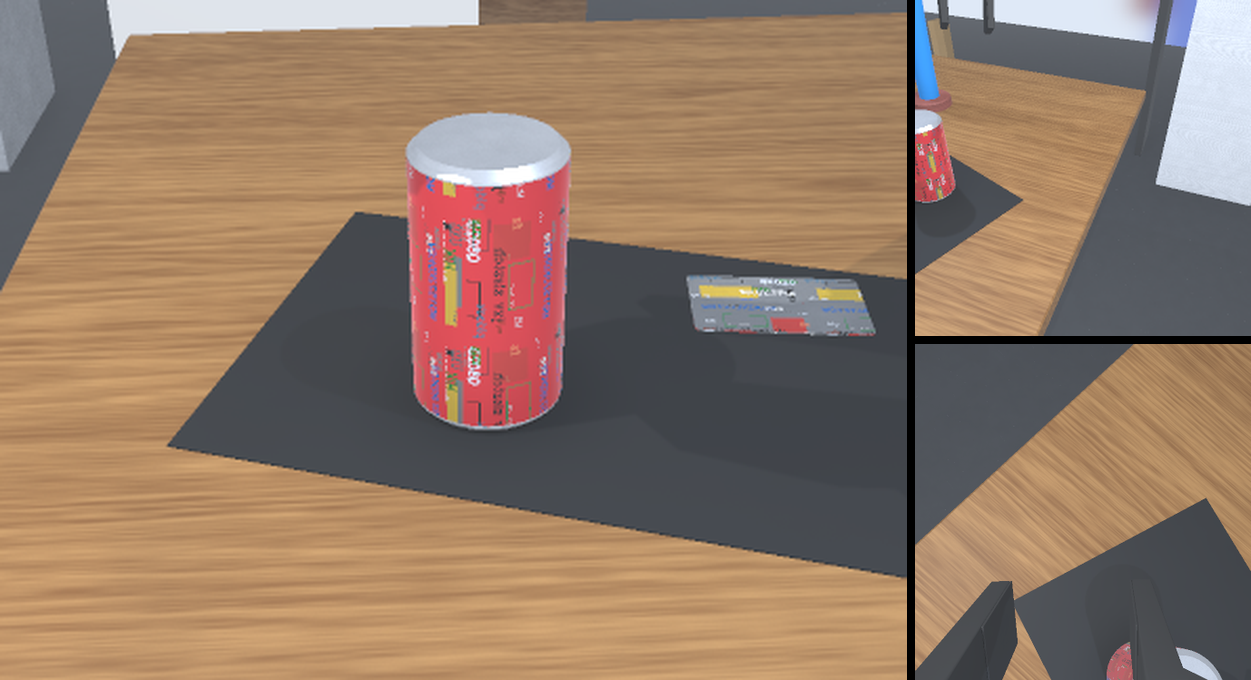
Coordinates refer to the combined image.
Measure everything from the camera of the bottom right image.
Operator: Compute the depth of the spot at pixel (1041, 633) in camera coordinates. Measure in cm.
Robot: Approximately 35.8 centimetres.
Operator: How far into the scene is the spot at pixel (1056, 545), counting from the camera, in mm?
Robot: The camera is 384 millimetres from the spot at pixel (1056, 545).
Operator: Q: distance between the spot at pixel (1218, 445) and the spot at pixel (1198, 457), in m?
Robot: Around 0.030 metres.
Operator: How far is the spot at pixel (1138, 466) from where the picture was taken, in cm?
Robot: Close to 41.5 centimetres.
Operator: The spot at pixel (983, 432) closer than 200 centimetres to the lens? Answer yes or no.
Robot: yes
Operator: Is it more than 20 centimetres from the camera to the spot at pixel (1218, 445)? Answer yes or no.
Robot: yes
